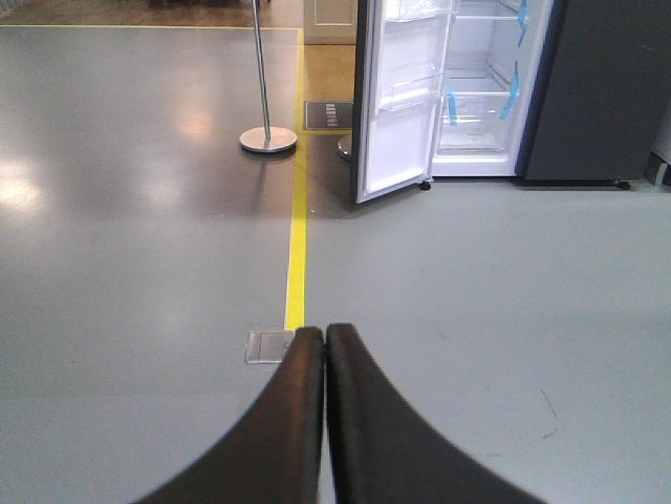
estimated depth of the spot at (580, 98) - 1.89 m
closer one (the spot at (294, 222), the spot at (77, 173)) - The spot at (294, 222)
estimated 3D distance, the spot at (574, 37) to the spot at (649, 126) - 0.49 m
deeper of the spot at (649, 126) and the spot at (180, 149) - The spot at (180, 149)
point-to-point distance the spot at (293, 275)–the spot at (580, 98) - 1.23 m
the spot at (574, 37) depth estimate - 1.77 m
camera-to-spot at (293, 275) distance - 1.60 m
